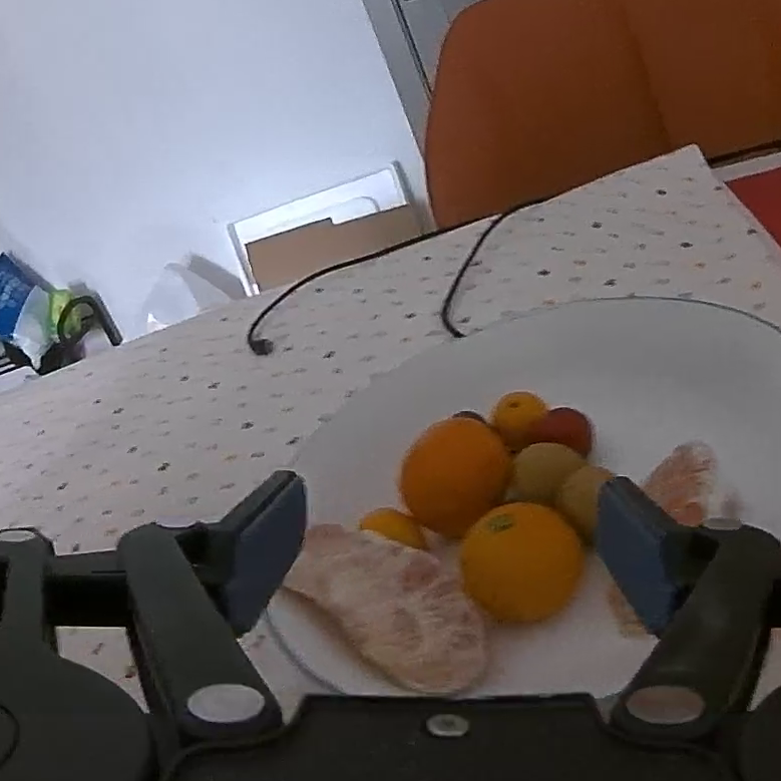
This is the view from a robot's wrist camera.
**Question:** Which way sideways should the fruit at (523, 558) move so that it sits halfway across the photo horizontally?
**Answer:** left

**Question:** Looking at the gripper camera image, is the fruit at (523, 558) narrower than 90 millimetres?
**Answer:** Yes

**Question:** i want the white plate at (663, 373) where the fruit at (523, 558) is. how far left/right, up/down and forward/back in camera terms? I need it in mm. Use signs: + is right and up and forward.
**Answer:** (-64, -49, -78)

